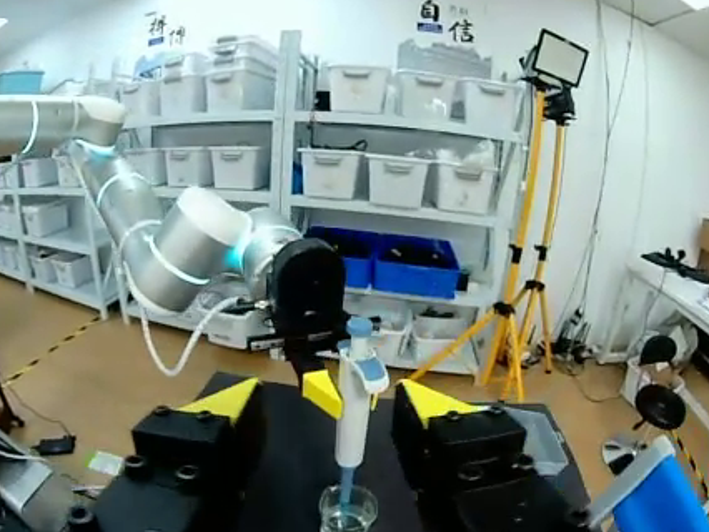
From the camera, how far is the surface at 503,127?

146 centimeters.

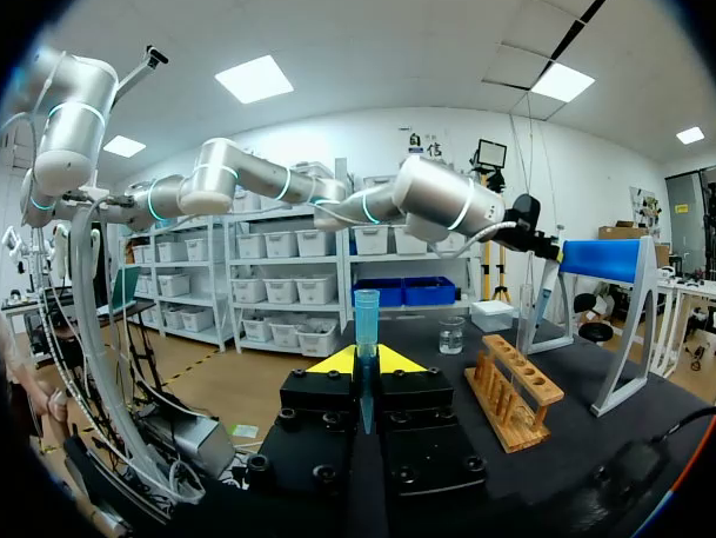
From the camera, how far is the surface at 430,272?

249 centimeters.

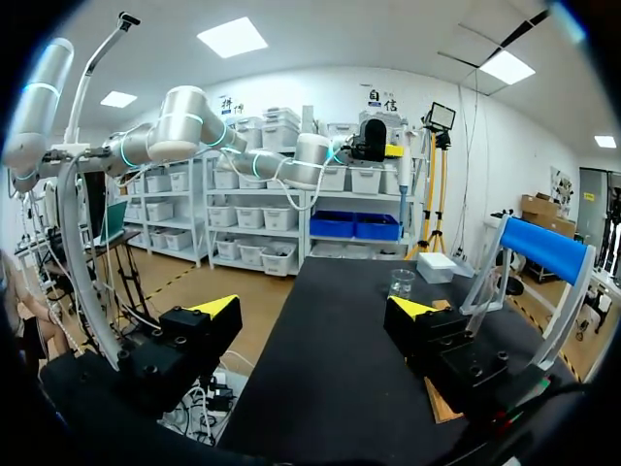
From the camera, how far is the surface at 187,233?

256 centimeters.

